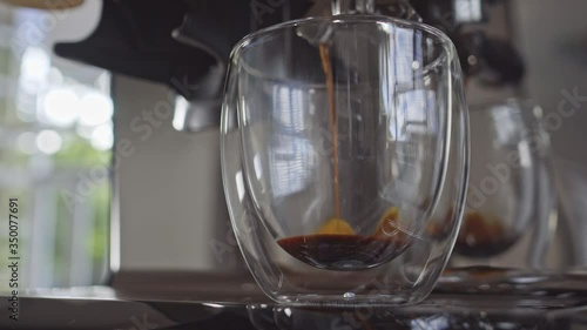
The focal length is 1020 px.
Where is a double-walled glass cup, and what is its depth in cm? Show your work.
Pixel: (345, 159)
Edges: (343, 15), (348, 302)
Size in pixels = √((348 − 343)² + (302 − 15)²) = 287 px
Real size ≈ 9.2 cm
Distance = focal length × real size / size in pixels = 1020 × 9.2 / 287 = 32.7 cm
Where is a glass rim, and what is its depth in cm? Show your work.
Pixel: (348, 19)
Edges: (233, 47), (444, 33)
Size in pixels = √((444 − 233)² + (47 − 33)²) = 211 px
Real size ≈ 6.7 cm
Distance = focal length × real size / size in pixels = 1020 × 6.7 / 211 = 32.4 cm
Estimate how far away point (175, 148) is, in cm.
42.9
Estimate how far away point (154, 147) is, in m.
0.428
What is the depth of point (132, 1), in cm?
38.8
